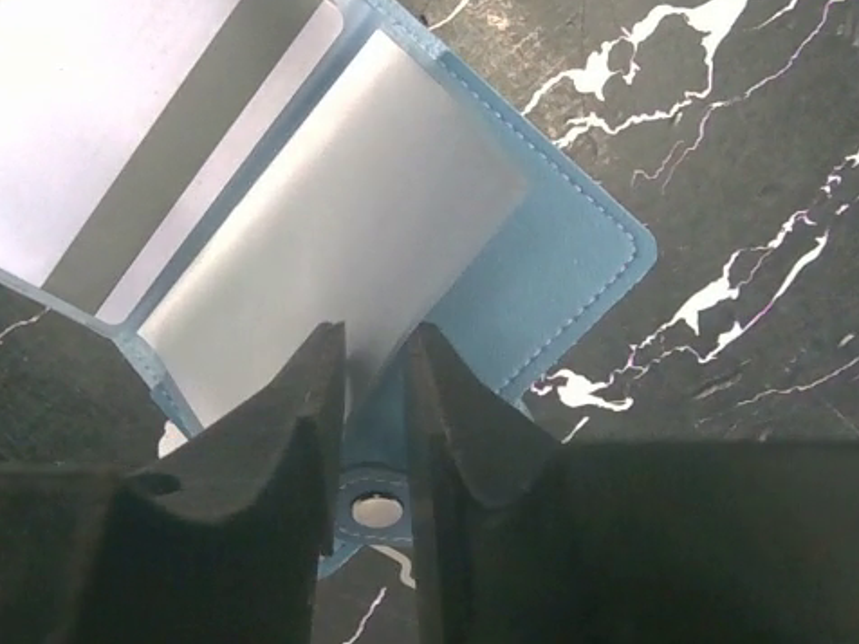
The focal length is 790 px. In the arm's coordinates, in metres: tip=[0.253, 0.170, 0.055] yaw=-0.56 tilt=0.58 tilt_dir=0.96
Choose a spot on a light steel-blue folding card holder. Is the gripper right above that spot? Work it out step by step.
Light steel-blue folding card holder: pixel (556, 257)
Going straight down, the gripper lands at: (342, 261)
Offset right in the image ≈ 0.038 m
Offset up in the image ≈ 0.017 m
Image right, in the arm's axes = (cos(yaw), sin(yaw)) = (cos(-0.56), sin(-0.56)) = (0.847, -0.531)
Image up, in the arm's axes = (-sin(yaw), cos(yaw)) = (0.531, 0.847)
Move = offset right × image right + offset up × image up = 0.038 × (0.847, -0.531) + 0.017 × (0.531, 0.847) = (0.041, -0.006) m
New position = tip + move = (0.253, 0.170) + (0.041, -0.006) = (0.294, 0.164) m
Length of the move = √(0.041² + (-0.006)²) = 0.041 m
Lined up (within 0.02 m)? 0.041 ≥ 0.02, so no
